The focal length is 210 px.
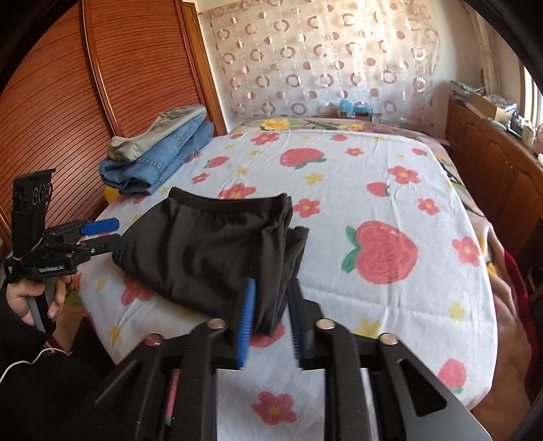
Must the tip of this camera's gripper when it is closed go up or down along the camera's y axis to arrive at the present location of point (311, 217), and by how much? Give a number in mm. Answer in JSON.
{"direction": "up", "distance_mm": 51}

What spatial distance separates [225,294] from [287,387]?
90mm

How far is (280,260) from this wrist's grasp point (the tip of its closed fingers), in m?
0.04

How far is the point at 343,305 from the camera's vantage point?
15.1 centimetres

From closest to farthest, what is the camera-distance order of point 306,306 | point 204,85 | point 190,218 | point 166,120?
1. point 306,306
2. point 190,218
3. point 166,120
4. point 204,85

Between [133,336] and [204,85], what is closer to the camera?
[133,336]

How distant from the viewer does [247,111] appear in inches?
76.39

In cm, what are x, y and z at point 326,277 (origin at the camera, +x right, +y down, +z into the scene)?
(4.6, 3.9, 17.1)

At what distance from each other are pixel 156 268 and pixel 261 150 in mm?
273

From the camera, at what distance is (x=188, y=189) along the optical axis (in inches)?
12.56

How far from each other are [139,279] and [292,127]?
1.27m

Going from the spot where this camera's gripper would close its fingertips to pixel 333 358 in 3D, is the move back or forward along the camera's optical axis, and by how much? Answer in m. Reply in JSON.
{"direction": "back", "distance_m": 0.071}

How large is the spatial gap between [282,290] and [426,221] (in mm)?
174

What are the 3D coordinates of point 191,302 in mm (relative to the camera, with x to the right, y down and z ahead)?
(-70, 61, 168)

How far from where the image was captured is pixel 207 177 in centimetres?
33.4

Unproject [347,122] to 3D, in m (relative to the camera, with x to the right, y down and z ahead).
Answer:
(0.492, -0.710, 1.199)

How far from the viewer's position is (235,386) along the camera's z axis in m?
0.12

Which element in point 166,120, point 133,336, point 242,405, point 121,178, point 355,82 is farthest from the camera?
point 355,82

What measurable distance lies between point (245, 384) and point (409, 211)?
0.765 ft

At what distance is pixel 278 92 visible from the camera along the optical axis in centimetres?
170.0

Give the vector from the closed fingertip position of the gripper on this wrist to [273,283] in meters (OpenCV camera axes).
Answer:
(0.000, 0.002, 0.027)

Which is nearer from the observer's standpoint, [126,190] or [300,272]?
[300,272]

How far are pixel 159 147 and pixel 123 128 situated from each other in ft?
2.04

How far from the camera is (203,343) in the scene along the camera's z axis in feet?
0.21

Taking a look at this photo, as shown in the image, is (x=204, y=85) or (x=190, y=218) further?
(x=204, y=85)

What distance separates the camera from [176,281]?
182 millimetres

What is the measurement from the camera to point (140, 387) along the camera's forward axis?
0.138 ft
